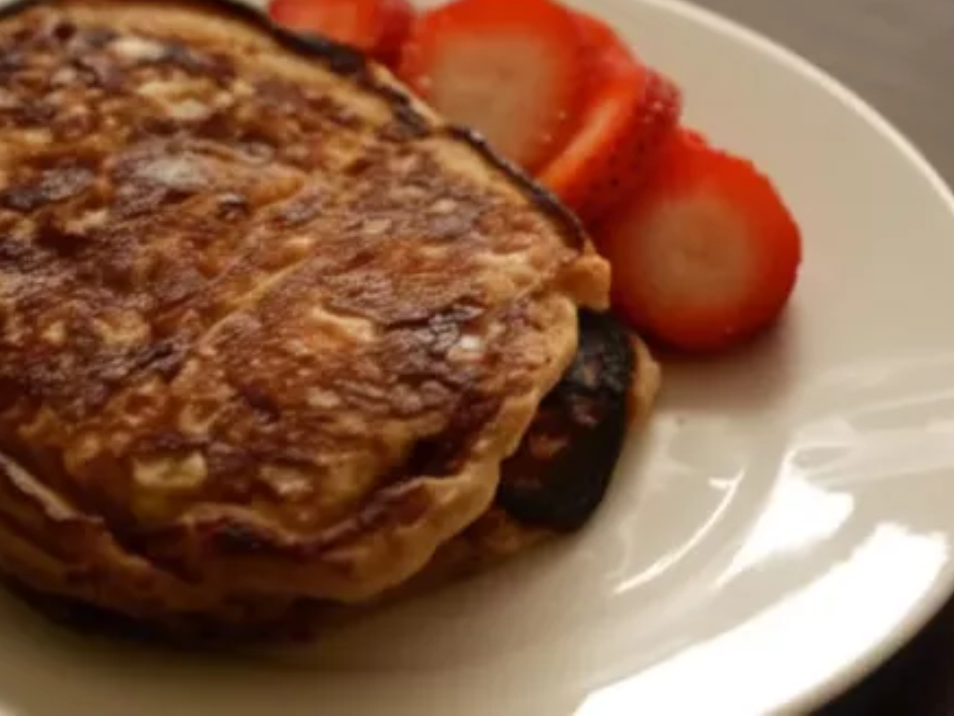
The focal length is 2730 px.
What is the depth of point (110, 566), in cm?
36.8
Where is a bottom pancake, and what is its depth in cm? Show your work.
Pixel: (506, 528)
Opposite edges: (1, 574), (644, 417)
Size in the image = √((644 - 1)² + (574 - 417)²) = 662 px
Real size ≈ 9.7 cm
Distance from the camera = focal length × real size / size in the image = 2730 × 9.7 / 662 = 40.0 cm
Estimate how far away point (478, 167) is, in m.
0.42
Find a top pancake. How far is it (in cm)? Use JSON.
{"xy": [191, 290], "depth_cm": 39.9}
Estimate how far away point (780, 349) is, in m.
0.43
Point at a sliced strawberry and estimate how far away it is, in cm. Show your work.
Pixel: (701, 248)
Opposite edges: (701, 139), (701, 351)
Size in the image = 351 - 139 = 212 px
Real size ≈ 3.4 cm
Distance from the camera = focal length × real size / size in the image = 2730 × 3.4 / 212 = 43.8 cm
